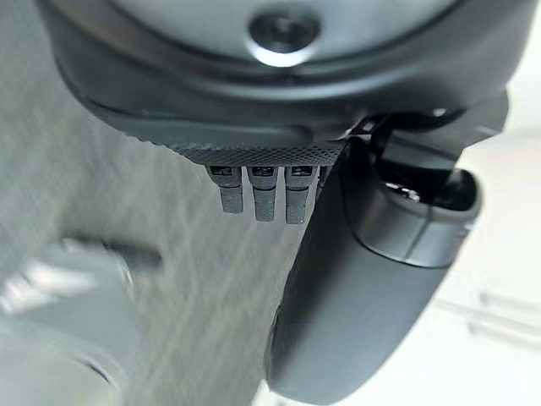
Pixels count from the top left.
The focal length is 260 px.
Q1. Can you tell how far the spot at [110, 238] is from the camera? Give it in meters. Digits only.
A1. 0.509

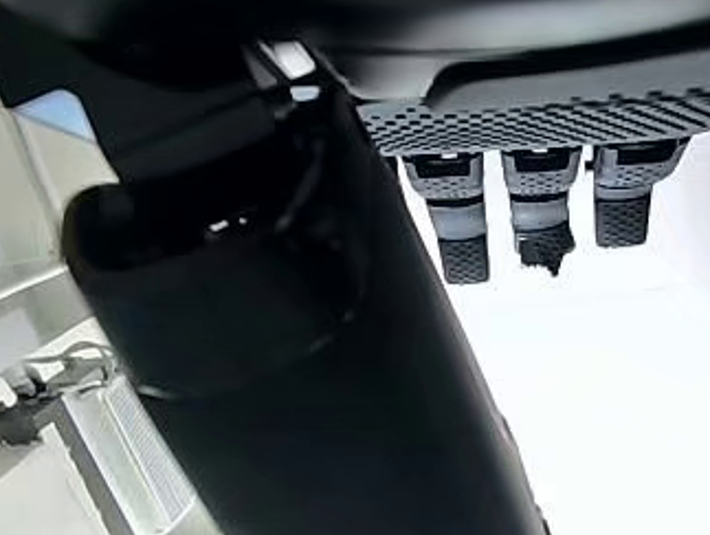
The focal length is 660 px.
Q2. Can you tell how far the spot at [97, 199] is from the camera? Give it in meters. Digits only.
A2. 0.067

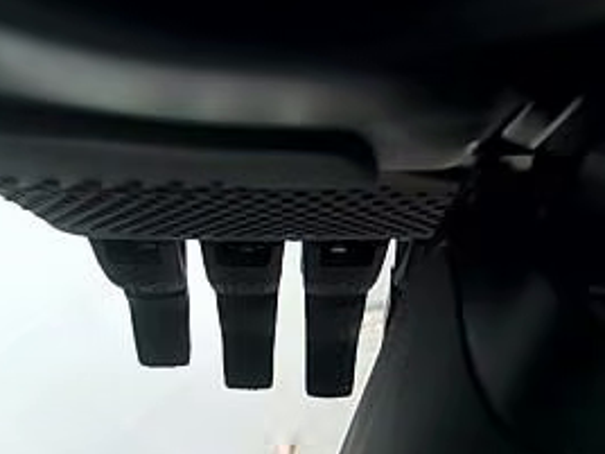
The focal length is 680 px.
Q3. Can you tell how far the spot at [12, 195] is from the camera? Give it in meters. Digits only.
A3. 0.081

